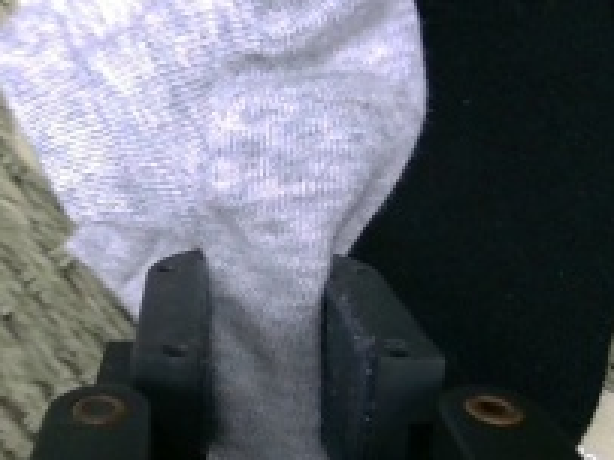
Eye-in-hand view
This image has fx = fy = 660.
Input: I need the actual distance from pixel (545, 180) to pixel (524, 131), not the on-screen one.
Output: 0.011 m.
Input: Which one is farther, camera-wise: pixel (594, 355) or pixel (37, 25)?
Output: Pixel (594, 355).
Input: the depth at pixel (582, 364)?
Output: 0.138 m.
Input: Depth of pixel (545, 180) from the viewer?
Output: 0.131 m.
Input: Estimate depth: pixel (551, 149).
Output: 0.131 m.
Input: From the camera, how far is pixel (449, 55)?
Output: 0.119 m.
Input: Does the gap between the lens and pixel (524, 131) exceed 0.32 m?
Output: No.
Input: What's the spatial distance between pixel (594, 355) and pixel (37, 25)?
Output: 0.120 m.
